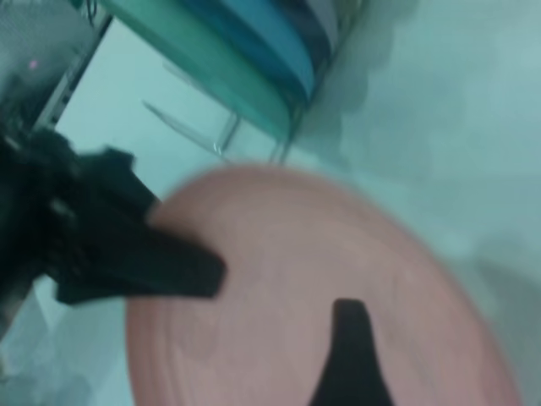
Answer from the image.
<question>From where the camera is, is pixel (172,178) the more distant one compared to pixel (294,134)? Answer in JSON.</question>
<answer>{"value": true}</answer>
<question>Pick the farther one: pixel (42,390) or pixel (489,74). Answer in JSON.</question>
<answer>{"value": "pixel (42,390)"}</answer>
<question>Estimate how far pixel (294,134) lies from pixel (503,119) in the physical scene. Report lengths in cm. Answer in JSON.</question>
<answer>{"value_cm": 17.1}</answer>
<question>What depth would a depth sensor at the camera report for pixel (497,219) in cm? Answer in JSON.</question>
<answer>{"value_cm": 29.3}</answer>
<question>What distance separates pixel (42,390) from pixel (489,74) in cm? Answer in JSON.</question>
<answer>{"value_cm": 56.6}</answer>
<question>How far is pixel (503,119) from where the picture was taken in cm? Answer in JSON.</question>
<answer>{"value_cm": 30.6}</answer>
<question>Estimate how far from the lens pixel (490,217) is. Report lengths in cm. Answer in JSON.</question>
<answer>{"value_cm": 29.6}</answer>
